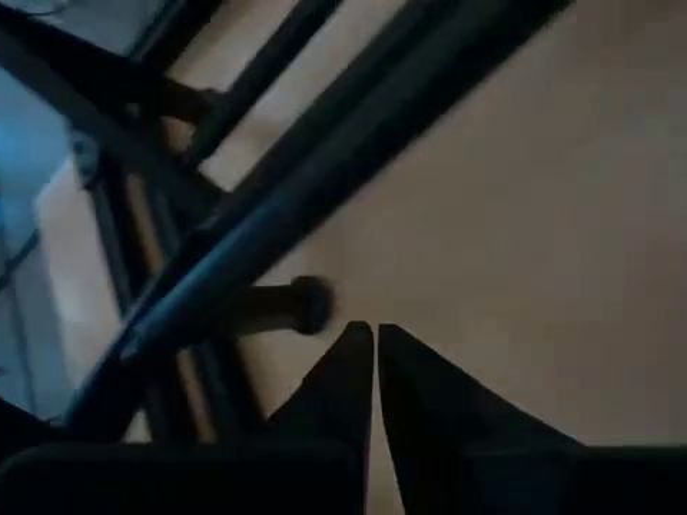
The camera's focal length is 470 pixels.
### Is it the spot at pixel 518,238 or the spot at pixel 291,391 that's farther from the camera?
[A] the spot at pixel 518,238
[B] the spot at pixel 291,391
B

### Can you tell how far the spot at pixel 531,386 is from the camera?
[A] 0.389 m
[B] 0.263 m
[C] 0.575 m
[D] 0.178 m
D

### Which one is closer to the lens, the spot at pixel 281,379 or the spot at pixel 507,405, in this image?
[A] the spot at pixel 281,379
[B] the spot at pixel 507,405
B

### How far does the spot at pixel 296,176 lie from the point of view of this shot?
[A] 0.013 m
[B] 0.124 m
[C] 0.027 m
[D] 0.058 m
B

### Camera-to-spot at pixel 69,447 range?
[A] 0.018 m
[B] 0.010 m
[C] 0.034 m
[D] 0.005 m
C

